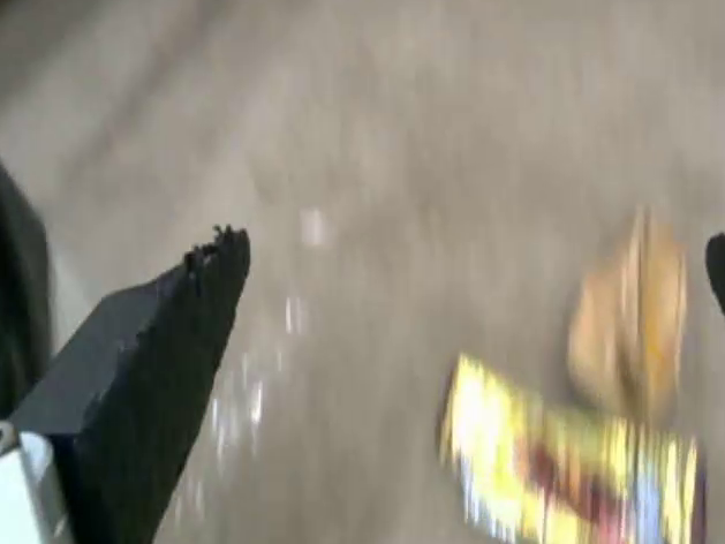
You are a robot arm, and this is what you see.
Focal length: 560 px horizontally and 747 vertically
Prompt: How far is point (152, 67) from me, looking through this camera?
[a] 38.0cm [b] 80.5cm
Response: [b]

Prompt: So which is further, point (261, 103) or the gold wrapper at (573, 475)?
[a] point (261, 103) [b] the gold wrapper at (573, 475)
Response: [a]

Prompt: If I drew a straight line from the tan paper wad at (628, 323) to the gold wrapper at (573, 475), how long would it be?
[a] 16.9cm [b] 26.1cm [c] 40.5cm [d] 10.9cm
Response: [d]

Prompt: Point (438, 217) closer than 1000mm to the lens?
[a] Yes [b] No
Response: [a]

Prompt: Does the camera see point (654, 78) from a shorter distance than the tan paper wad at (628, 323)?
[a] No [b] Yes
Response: [a]

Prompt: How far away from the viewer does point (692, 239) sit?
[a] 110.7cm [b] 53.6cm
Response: [b]

